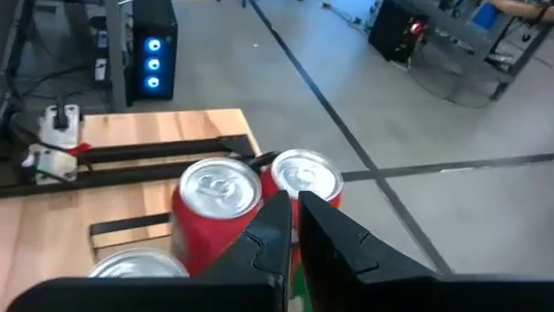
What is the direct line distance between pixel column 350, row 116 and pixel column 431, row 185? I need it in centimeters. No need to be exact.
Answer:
71 cm.
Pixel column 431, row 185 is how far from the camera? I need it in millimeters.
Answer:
2032 mm.
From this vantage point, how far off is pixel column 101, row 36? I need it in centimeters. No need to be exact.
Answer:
193 cm.
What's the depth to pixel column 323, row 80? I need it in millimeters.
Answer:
2706 mm.
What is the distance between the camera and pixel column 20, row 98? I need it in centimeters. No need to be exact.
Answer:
43 cm.
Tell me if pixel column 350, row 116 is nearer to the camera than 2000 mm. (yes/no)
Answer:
No.
